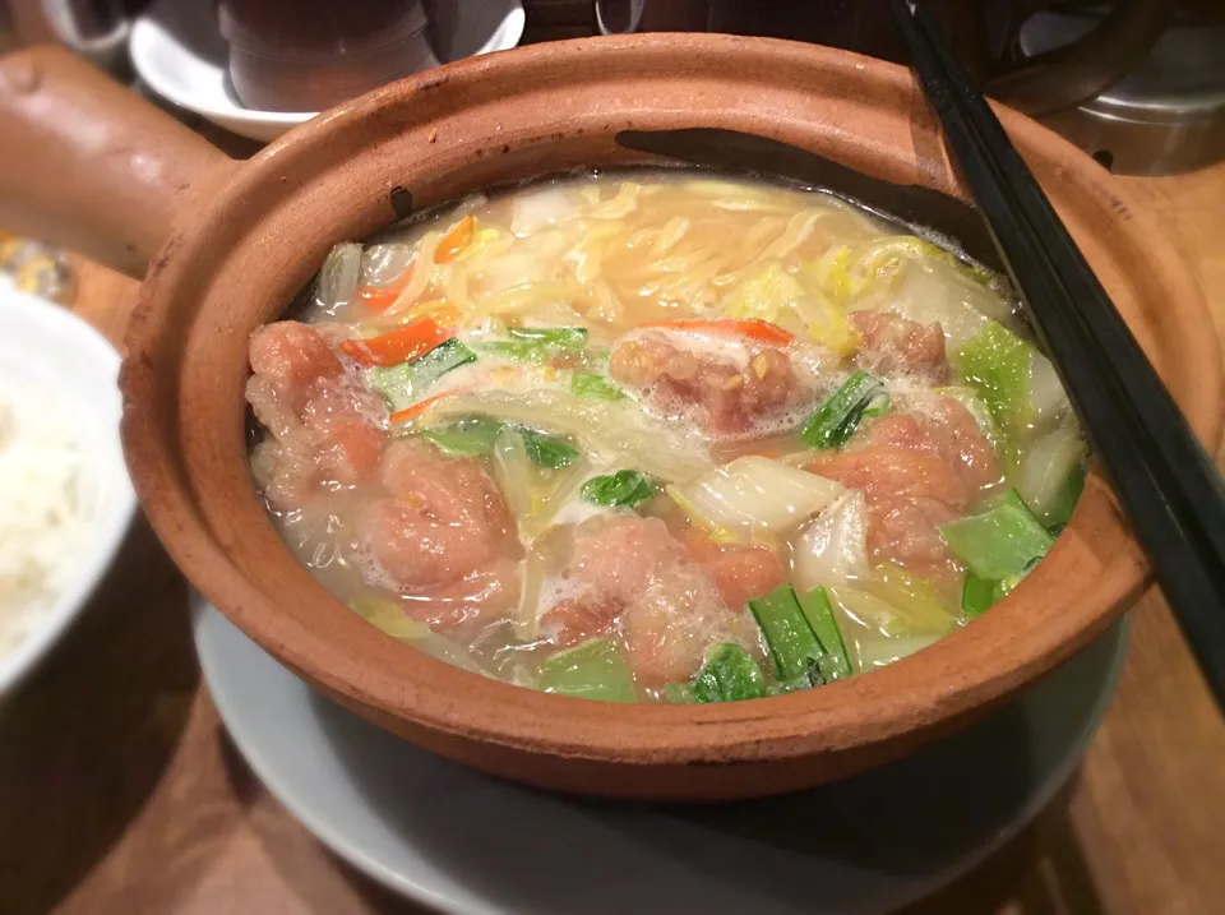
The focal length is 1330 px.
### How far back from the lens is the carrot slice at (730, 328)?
roughly 0.331 m

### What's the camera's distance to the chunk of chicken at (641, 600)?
roughly 0.270 m

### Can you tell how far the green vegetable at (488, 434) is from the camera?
roughly 0.309 m

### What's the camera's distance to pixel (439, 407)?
roughly 0.313 m

